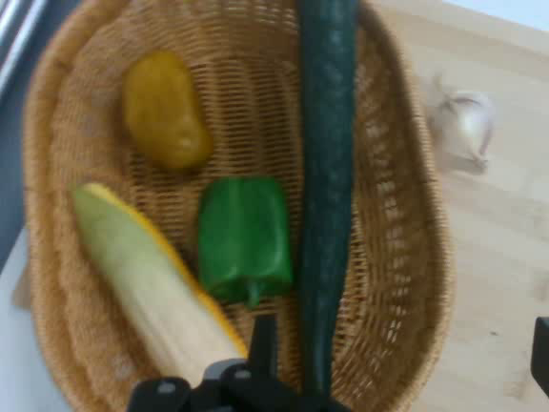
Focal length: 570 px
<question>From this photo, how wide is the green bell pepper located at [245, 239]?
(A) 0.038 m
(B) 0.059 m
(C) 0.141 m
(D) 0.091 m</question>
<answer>B</answer>
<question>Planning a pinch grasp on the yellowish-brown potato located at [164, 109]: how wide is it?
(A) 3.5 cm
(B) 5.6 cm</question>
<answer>B</answer>
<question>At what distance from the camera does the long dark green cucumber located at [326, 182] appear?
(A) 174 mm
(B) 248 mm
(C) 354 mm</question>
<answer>C</answer>
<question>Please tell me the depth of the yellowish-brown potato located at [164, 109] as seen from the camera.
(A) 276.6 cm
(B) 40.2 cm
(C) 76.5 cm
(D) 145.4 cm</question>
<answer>B</answer>
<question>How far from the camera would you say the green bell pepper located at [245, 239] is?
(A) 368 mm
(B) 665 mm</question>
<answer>A</answer>
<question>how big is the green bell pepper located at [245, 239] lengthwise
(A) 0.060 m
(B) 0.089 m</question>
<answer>B</answer>
